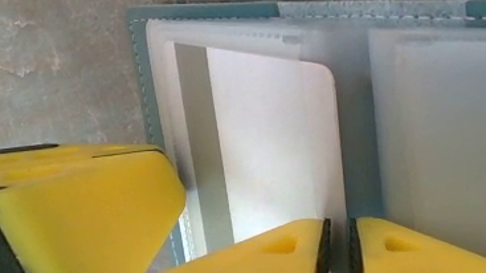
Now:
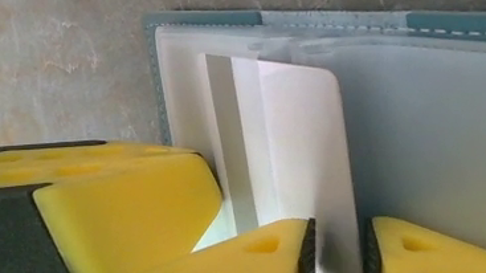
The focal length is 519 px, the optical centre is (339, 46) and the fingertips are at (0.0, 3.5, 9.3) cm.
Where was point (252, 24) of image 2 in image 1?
[266, 16]
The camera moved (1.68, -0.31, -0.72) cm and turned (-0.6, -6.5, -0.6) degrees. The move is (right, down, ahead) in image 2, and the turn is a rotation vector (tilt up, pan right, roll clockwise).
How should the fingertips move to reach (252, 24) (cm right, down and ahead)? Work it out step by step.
In image 1: (266, 16)
Lens distortion: small
With the camera's turn undone = (266, 16) rotated by (0.6, 6.5, 0.6) degrees = (326, 10)
Shift in x = 326 - 252 = 74 px
Pixels from centre = 326 - 339 = -13 px
Depth = (focal length · move right - pixels from centre · move ahead) / shift = (519 · 1.68 - (-13) · (-0.72)) / 74 = (871.92 - 9.36) / 74 = 862.56 / 74 = 11.7 cm
Right of the camera = (x - centre x) · depth / focal length = (252 - 339) · 11.7 / 519 = -2.0 cm
Down from the camera = (y - centre y) · depth / focal length = (24 - 46) · 11.7 / 519 = -0.5 cm
Offset = (right, down, depth) - fingertips = (-2.0, -0.5, 11.7) - (0.0, 3.5, 9.3) = (-2.0, -4.0, 2.4) cm
Would closing now pinch that exact spot? no
